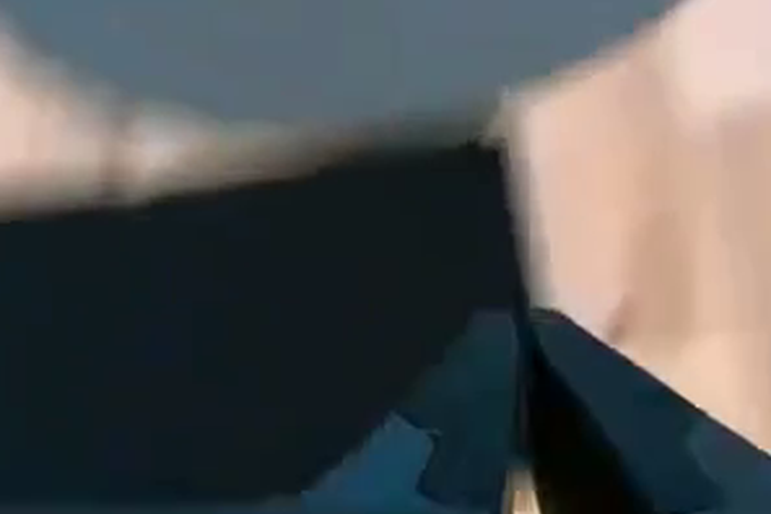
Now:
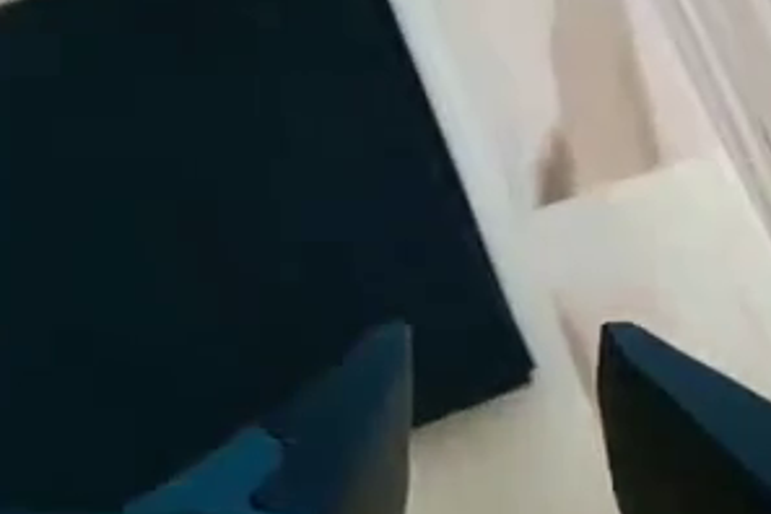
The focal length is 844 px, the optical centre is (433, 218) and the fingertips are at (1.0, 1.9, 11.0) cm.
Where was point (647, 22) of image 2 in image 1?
[709, 239]
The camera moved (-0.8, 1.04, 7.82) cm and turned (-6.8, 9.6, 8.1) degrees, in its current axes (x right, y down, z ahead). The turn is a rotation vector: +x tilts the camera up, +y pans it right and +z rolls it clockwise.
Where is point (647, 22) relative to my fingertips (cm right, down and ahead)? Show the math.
Match in image 1: (709, 239)
Lens distortion: small
Without the rotation = (709, 239) rotated by (6.8, -9.6, -8.1) degrees = (554, 112)
Shift in x = 554 - 647 = -93 px
Pixels from centre = 554 - 433 = 121 px
Depth = (focal length * move right - pixels from centre * move ahead) / shift = (844 * (-0.8) - 121 * 7.82) / (-93) = (-675.2 - 946.22) / (-93) = -1621.42 / (-93) = 17.4 cm
Right of the camera = (x - centre x) * depth / focal length = (647 - 433) * 17.4 / 844 = 4.4 cm
Down from the camera = (y - centre y) * depth / focal length = (22 - 218) * 17.4 / 844 = -4.0 cm
From the fingertips = (right, down, depth) - fingertips = (4.4, -4.0, 17.4) - (1.0, 1.9, 11.0) = (3.4, -5.9, 6.4) cm
Between the fingers? no
